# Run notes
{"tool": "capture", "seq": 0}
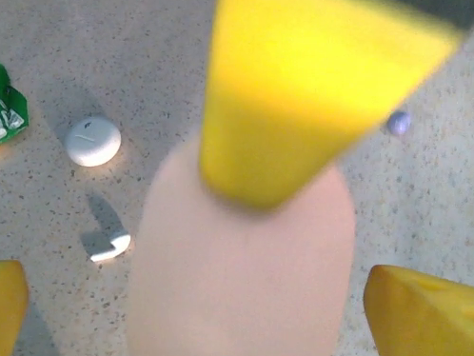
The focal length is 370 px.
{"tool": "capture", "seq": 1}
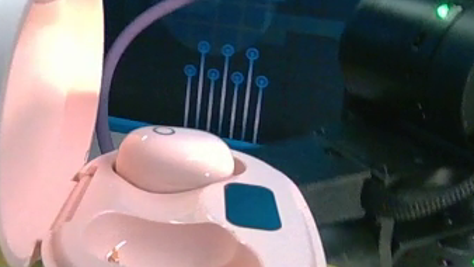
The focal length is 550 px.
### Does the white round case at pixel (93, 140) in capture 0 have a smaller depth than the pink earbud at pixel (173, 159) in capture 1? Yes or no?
No

